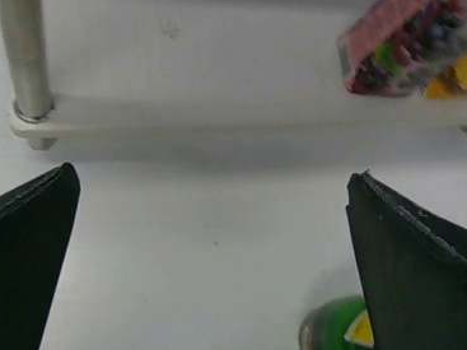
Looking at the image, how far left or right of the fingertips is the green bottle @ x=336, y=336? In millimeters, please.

right 82 mm

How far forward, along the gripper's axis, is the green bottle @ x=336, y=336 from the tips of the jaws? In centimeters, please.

2.8 cm

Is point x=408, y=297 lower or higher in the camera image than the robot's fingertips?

lower

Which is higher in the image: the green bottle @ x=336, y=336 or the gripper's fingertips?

the gripper's fingertips

